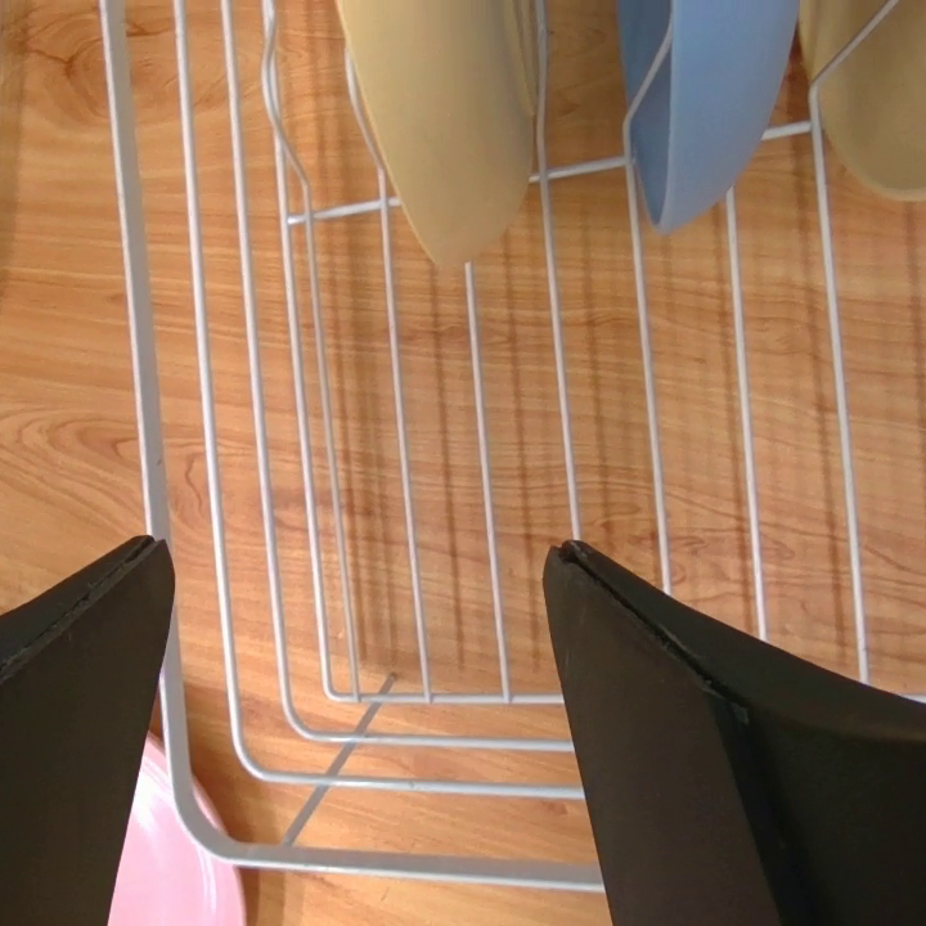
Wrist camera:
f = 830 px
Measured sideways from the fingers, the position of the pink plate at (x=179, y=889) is 3.1 inches left.
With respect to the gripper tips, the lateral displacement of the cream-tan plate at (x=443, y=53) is 0.8 inches right.
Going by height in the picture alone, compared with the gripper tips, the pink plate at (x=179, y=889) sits lower.
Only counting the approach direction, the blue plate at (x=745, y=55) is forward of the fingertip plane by 3.6 inches.
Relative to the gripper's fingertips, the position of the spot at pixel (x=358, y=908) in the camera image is lower.
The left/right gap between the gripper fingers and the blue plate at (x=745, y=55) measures 3.2 inches right.
